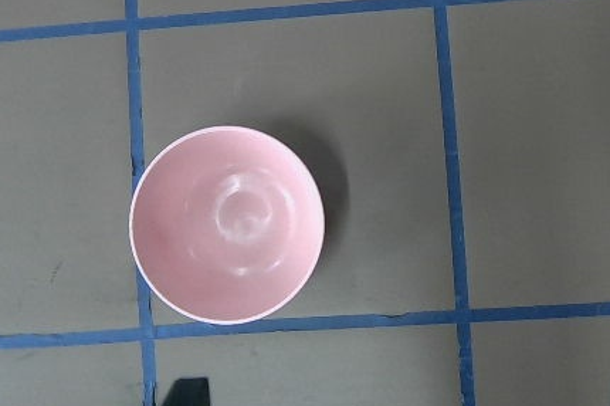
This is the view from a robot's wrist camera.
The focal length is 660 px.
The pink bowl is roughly 0.135 m across.
